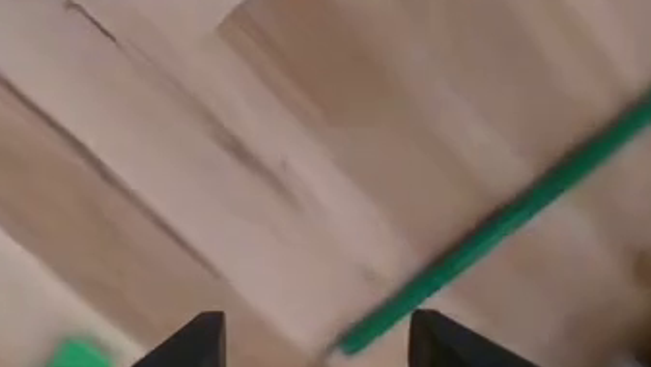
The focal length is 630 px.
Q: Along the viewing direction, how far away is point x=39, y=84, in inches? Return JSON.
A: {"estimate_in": 7.5}
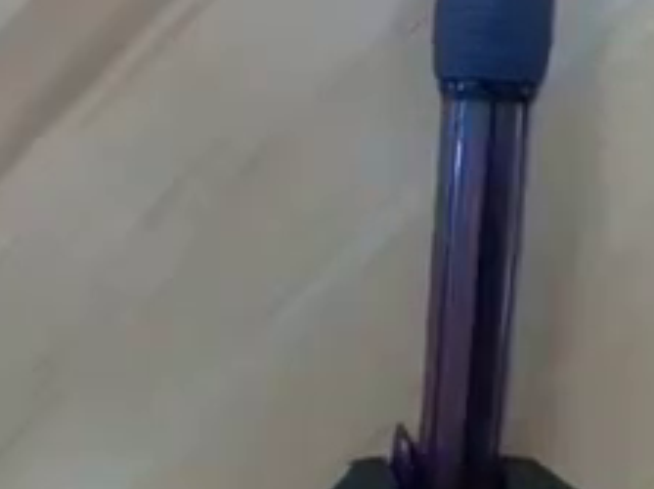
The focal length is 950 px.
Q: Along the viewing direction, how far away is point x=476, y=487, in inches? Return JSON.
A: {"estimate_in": 3.8}
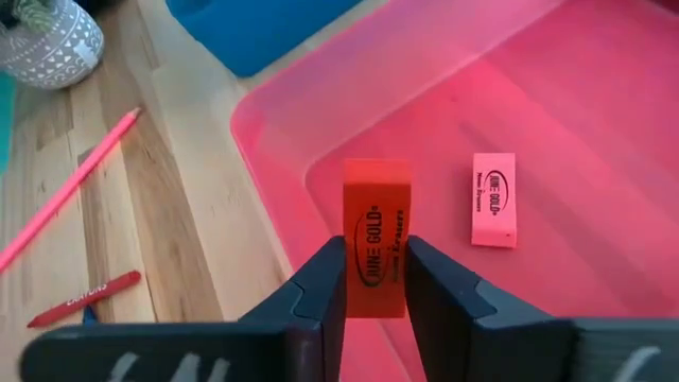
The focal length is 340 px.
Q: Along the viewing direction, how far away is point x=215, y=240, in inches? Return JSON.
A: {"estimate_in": 8.8}
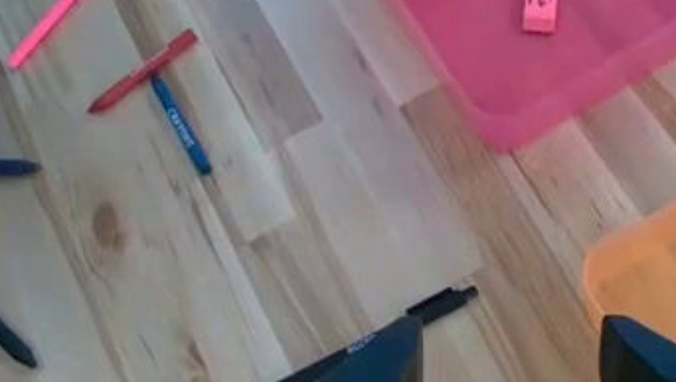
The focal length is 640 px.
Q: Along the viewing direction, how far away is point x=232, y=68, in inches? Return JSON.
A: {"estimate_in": 18.1}
